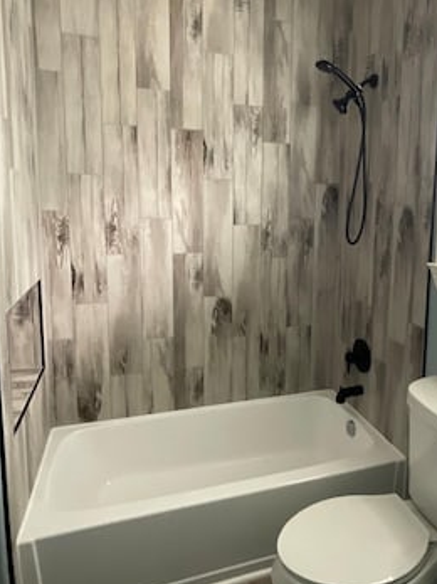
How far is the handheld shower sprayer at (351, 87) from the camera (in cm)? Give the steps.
Endpoints: (314, 64), (379, 82)
Real size ≈ 30.7 cm
Size in pixels = √((379 − 314)² + (82 − 64)²) = 67 px
Focal length ≈ 450 px
Depth = focal length × real size / size in pixels = 450 × 30.7 / 67 = 206.2 cm
